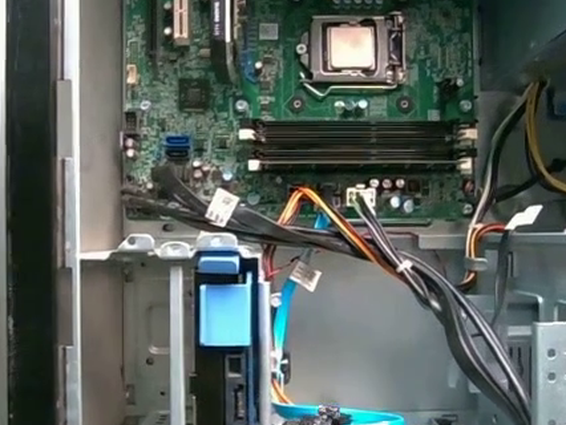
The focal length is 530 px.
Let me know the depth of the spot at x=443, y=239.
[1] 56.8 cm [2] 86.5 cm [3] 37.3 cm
[3]
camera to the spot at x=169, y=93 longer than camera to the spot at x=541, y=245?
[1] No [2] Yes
[2]
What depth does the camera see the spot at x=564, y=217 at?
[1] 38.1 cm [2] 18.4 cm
[1]
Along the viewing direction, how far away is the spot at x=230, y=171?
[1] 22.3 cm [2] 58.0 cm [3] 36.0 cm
[3]
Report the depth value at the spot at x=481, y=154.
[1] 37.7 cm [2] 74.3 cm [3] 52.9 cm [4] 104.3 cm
[1]
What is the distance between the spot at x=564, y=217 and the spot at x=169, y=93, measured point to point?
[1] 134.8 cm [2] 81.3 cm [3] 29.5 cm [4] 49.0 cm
[3]
